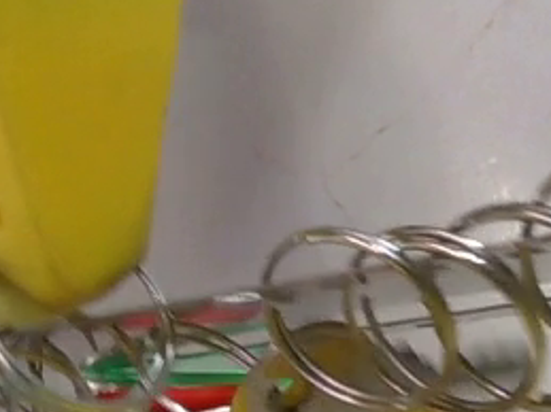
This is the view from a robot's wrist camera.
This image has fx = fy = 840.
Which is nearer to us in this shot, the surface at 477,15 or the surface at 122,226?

the surface at 122,226

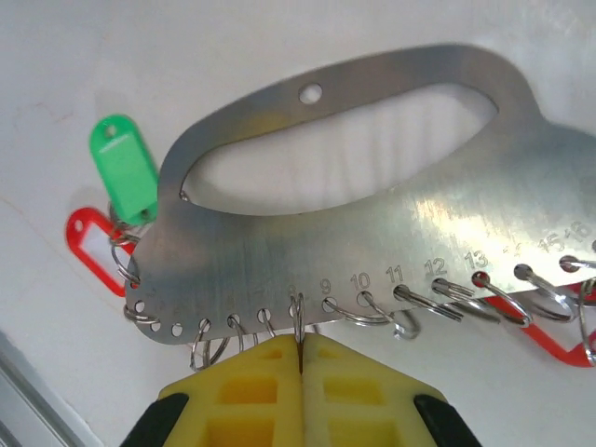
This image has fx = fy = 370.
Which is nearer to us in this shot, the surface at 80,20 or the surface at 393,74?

the surface at 393,74

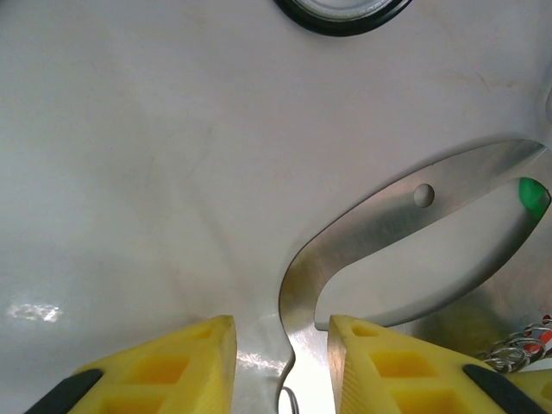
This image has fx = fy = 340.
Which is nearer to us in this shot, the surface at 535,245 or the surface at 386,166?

the surface at 386,166

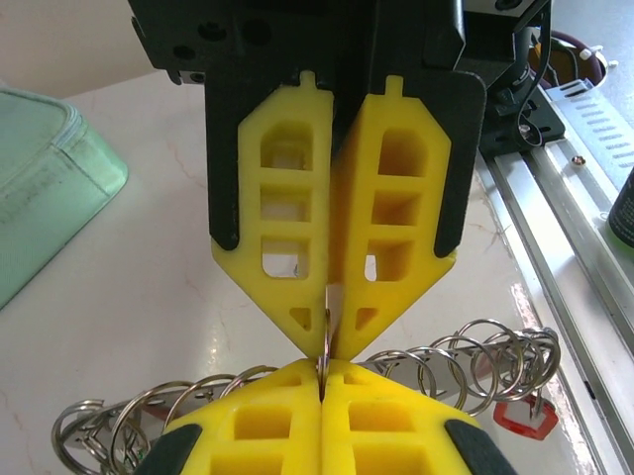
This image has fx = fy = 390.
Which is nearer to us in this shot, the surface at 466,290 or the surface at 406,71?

the surface at 406,71

